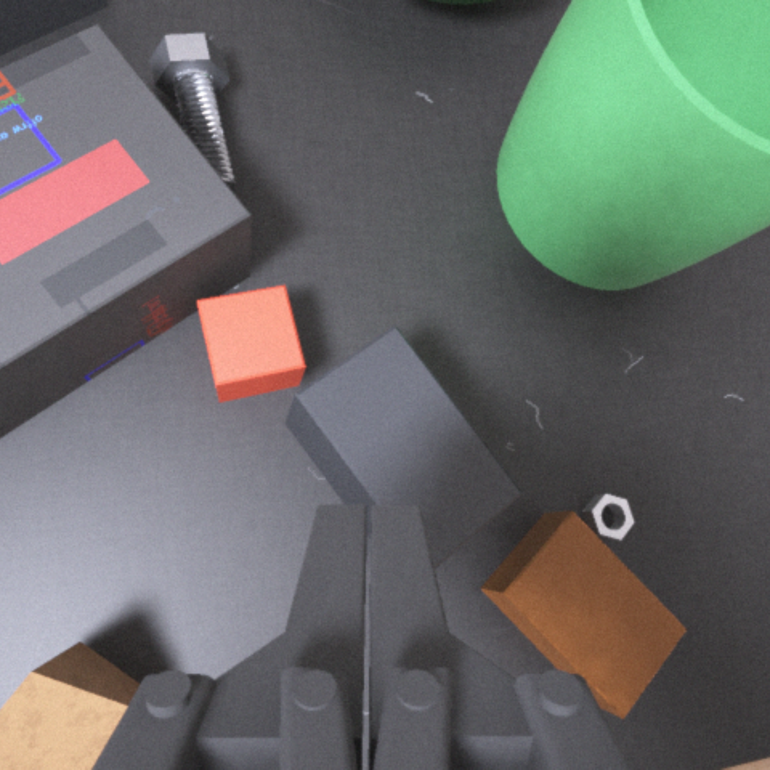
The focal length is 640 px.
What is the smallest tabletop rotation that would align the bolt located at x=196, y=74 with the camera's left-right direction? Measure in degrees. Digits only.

76

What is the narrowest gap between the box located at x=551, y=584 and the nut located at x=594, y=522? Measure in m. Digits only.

0.008

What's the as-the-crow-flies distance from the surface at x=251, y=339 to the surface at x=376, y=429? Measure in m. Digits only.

0.056

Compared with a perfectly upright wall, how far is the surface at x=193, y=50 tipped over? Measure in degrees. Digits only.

89

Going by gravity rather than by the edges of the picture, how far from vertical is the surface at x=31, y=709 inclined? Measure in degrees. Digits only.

47

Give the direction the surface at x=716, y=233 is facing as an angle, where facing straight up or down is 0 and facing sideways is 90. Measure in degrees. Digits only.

88

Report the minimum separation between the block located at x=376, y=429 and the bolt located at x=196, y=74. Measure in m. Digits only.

0.084

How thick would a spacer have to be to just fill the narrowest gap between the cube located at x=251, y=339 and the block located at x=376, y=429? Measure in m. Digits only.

0.009

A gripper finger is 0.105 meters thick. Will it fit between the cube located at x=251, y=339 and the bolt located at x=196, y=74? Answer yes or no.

No.

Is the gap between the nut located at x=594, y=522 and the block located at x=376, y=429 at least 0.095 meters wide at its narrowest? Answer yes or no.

No.

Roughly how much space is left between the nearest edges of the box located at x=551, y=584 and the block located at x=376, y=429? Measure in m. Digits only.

0.025

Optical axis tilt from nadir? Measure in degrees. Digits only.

18

